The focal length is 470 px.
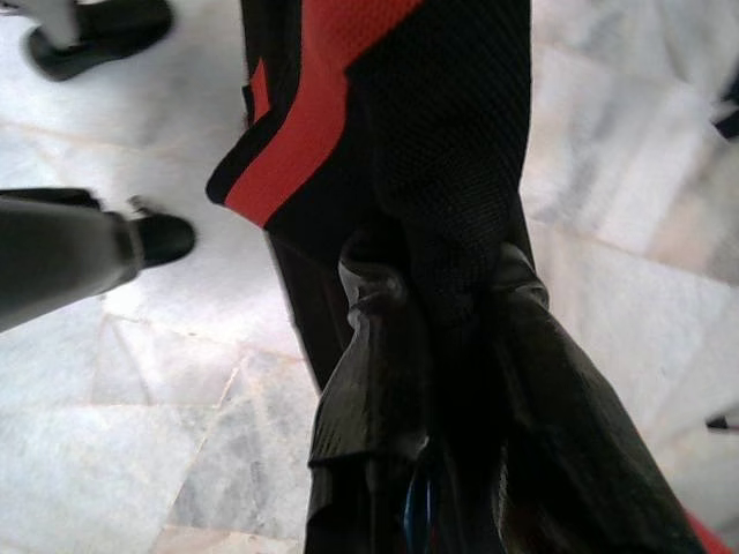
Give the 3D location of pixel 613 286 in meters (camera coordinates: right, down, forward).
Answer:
(0.429, 0.029, 0.821)

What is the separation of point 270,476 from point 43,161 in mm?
556

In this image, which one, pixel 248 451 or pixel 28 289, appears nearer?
pixel 28 289

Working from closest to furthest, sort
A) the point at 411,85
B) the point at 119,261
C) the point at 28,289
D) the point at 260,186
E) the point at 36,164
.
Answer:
1. the point at 411,85
2. the point at 260,186
3. the point at 28,289
4. the point at 119,261
5. the point at 36,164

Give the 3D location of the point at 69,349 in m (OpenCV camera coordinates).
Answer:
(-0.418, 0.110, 0.646)

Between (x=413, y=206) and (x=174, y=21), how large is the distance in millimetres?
701

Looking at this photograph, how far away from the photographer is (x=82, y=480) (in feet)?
2.220

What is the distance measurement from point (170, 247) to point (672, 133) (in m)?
0.852

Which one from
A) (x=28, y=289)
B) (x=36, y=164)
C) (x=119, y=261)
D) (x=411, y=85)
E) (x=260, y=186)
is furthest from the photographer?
(x=36, y=164)

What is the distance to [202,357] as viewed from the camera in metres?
0.685

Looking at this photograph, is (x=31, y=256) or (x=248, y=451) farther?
(x=248, y=451)

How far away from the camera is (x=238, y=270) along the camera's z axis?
2.234 feet

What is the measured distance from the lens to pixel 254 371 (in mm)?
705

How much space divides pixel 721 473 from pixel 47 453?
3.864ft

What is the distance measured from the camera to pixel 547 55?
2.478 ft

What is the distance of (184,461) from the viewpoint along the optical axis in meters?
0.701

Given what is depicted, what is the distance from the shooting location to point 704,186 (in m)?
0.840

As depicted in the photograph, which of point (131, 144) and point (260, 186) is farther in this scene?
point (131, 144)

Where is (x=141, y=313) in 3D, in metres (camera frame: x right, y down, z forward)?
(-0.325, 0.061, 0.661)

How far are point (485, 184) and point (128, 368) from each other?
0.716 meters

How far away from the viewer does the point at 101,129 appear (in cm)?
62.5

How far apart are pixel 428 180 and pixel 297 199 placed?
61mm

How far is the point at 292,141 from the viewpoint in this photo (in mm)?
109
